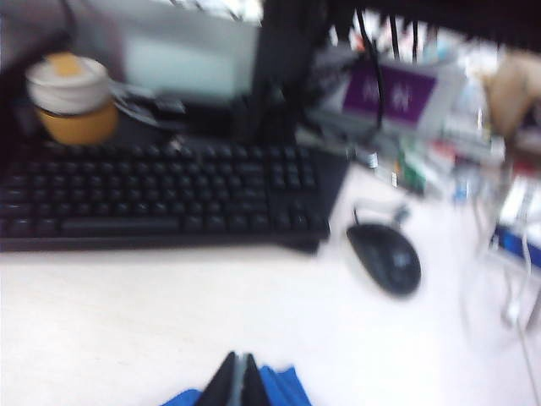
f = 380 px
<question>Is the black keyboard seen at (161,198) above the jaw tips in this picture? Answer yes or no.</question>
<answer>Yes.</answer>
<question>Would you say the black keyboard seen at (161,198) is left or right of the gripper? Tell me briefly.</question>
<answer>The black keyboard? left.</answer>
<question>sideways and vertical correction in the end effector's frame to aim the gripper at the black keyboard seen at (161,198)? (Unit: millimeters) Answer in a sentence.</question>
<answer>It's 125mm to the left and 124mm down.</answer>
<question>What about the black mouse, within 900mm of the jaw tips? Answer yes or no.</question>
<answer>Yes.</answer>
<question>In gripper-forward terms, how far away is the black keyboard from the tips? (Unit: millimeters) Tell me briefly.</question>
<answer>About 314mm along the axis.</answer>
